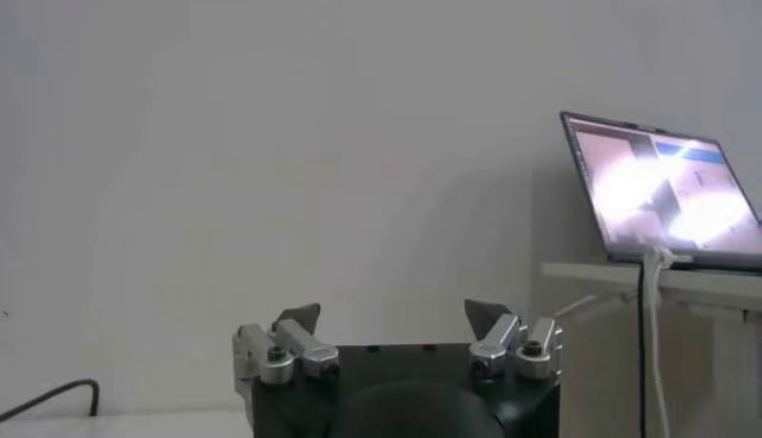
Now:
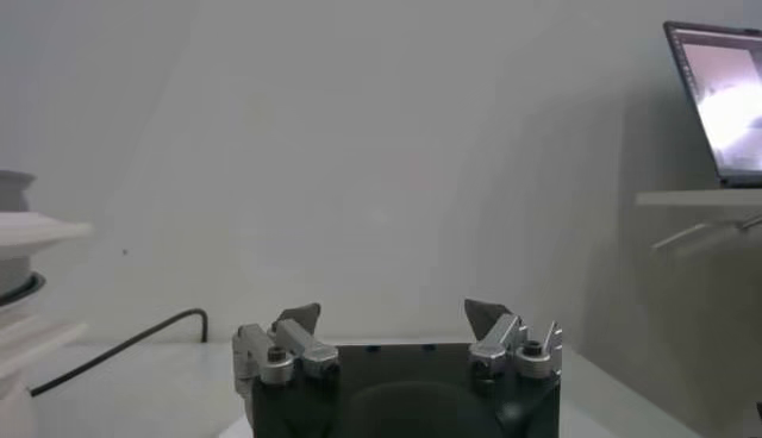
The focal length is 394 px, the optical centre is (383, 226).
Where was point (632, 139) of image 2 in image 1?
[540, 211]
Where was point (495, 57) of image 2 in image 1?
[416, 131]
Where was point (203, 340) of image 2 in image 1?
[91, 414]
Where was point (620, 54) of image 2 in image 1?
[528, 135]
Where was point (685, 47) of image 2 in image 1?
[577, 134]
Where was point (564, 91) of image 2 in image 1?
[479, 165]
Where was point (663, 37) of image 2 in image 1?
[559, 125]
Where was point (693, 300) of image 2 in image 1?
[598, 362]
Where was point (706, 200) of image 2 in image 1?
[594, 275]
